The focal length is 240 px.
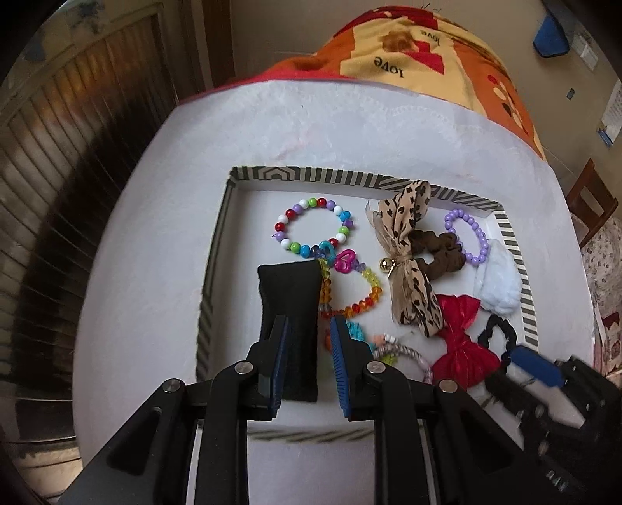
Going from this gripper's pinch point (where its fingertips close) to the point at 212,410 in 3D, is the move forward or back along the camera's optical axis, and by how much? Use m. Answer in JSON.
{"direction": "back", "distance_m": 0.075}

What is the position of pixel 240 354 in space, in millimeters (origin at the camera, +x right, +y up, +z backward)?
(-57, -76, -176)

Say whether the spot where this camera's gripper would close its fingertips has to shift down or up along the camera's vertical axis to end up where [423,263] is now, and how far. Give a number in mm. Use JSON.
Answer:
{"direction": "up", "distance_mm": 32}

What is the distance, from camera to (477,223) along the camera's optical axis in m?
0.245

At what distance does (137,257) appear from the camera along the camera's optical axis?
19.8 centimetres

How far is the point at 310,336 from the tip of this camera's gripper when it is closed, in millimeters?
30

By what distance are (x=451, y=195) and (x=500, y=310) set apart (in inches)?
5.51

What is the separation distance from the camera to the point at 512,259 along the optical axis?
19.8 cm

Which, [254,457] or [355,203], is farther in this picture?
[355,203]

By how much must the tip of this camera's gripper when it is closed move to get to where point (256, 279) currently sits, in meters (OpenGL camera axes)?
(-0.047, 0.019, -0.072)

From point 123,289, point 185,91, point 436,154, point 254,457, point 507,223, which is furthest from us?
point 185,91

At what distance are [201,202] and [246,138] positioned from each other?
9.9 centimetres

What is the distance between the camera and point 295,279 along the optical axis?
0.171m

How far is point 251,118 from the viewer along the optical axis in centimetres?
25.8

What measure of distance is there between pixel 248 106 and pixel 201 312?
260 mm

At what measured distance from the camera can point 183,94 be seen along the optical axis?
1.309ft

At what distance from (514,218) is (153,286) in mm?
484

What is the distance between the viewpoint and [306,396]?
0.148 metres

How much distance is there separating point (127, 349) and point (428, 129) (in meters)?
0.434

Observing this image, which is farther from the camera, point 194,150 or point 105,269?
point 194,150

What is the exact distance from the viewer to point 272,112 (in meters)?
0.258

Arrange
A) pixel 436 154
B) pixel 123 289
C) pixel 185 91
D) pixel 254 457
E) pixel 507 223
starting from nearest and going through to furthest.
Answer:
1. pixel 254 457
2. pixel 123 289
3. pixel 507 223
4. pixel 436 154
5. pixel 185 91

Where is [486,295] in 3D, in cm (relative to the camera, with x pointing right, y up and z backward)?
(17.8, -3.5, -19.4)

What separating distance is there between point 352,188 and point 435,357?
0.614 feet

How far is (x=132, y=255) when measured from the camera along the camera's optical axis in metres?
0.198

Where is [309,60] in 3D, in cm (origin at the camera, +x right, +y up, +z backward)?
(-0.3, 31.0, -27.3)

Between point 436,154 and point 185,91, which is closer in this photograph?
point 436,154
